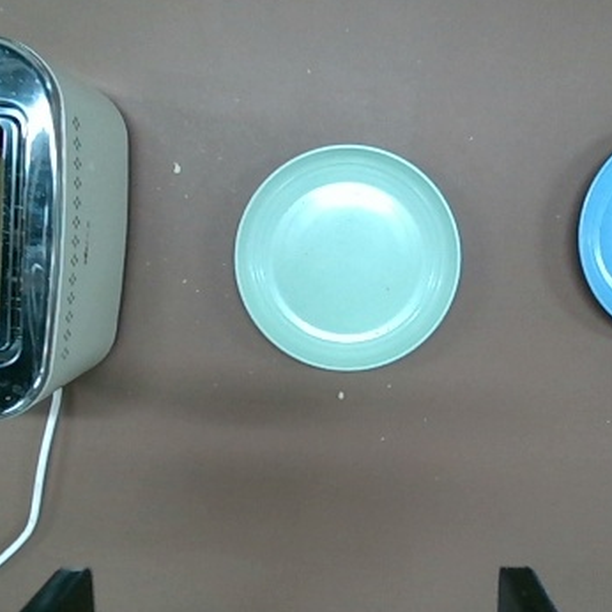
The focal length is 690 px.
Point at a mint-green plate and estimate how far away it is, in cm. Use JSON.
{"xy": [345, 248], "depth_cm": 62.3}
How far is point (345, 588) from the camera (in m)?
0.676
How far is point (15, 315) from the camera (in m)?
0.447
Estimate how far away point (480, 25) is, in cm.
60.8
